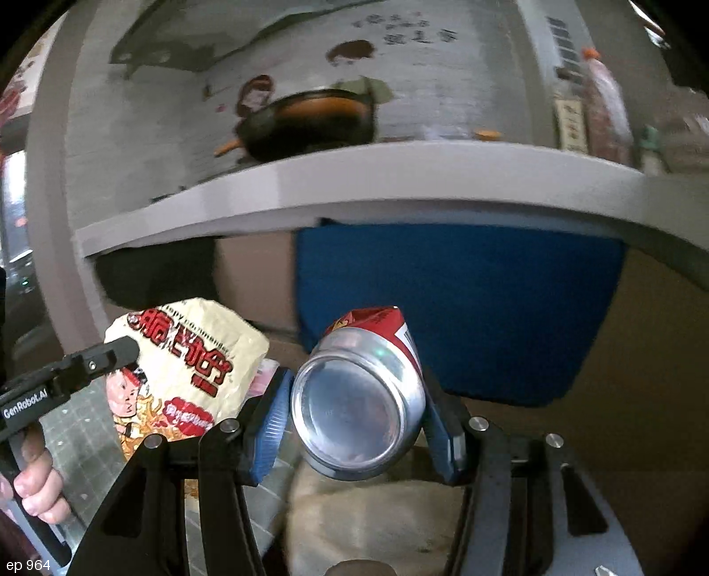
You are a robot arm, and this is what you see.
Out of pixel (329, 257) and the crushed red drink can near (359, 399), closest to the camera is the crushed red drink can near (359, 399).
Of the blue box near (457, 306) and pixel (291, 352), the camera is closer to the blue box near (457, 306).
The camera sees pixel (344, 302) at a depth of 31.4 cm.
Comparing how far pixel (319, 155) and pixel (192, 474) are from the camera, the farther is pixel (319, 155).
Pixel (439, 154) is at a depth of 20.0 cm.
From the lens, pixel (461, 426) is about 7.6 cm away.
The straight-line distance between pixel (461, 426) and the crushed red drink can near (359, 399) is 3.8 cm.
